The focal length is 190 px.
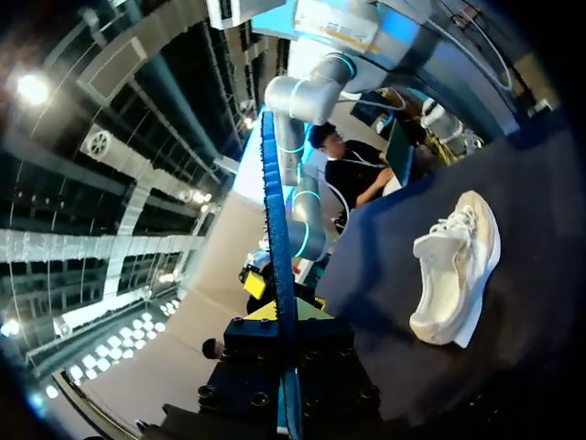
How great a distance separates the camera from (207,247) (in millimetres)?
2524

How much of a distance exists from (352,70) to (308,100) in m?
0.248

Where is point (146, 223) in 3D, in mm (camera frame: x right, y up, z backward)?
(-4536, 35, -4815)

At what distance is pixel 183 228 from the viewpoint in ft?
22.274

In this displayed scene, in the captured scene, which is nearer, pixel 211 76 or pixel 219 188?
pixel 211 76

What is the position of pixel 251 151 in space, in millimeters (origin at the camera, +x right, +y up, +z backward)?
(-419, 761, -1906)

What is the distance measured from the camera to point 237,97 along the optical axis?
527.6cm

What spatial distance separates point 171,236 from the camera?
604.0cm

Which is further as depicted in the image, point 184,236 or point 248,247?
point 184,236

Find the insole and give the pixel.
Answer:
(274,210)

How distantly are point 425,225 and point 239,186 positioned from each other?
206.6cm

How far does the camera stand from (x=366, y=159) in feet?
4.382

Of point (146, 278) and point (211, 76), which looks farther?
point (146, 278)

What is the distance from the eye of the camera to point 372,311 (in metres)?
0.480

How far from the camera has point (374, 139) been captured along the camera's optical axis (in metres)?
2.420

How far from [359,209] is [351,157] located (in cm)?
51.6

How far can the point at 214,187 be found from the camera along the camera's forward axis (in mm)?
6771

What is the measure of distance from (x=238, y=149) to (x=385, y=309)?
23.357 feet
